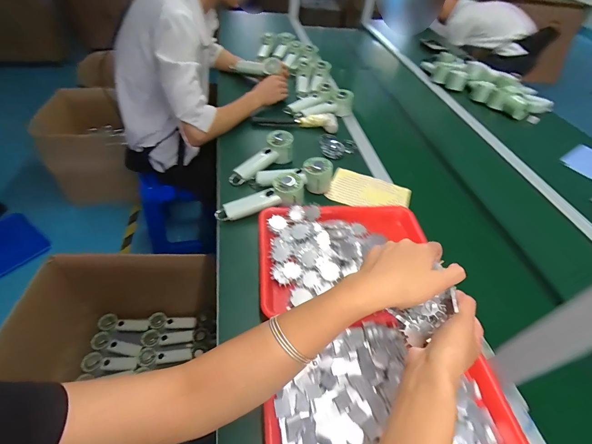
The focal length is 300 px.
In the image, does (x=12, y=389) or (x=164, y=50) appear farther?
(x=164, y=50)

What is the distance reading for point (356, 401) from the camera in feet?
1.336

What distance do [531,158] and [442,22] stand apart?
1155 millimetres

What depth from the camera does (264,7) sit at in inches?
58.66

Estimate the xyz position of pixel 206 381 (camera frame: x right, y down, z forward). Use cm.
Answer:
(-9.0, 16.0, 30.2)

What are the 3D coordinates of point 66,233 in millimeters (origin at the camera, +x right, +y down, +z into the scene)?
(-1224, 62, 1598)

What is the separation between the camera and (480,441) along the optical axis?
0.392 metres

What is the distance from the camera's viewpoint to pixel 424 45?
58.42 inches

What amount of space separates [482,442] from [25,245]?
1640 mm

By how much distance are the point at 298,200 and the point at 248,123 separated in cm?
34.0

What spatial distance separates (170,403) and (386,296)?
0.768 feet

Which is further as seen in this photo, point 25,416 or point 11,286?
point 11,286

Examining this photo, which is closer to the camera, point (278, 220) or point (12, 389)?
point (12, 389)

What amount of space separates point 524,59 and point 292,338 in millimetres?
2188

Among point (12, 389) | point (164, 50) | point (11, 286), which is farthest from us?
point (11, 286)

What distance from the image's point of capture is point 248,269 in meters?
0.666

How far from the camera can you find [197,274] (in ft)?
3.647

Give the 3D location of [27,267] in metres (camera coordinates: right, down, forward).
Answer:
(-1.116, 0.188, 1.250)

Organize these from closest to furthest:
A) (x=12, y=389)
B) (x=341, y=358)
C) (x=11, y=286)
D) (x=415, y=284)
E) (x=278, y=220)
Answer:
(x=12, y=389), (x=415, y=284), (x=341, y=358), (x=278, y=220), (x=11, y=286)

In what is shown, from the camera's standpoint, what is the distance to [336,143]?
0.837m

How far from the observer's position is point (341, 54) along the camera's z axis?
1620 mm

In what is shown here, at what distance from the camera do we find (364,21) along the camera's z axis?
1.689 m

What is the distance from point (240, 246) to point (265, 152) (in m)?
0.245
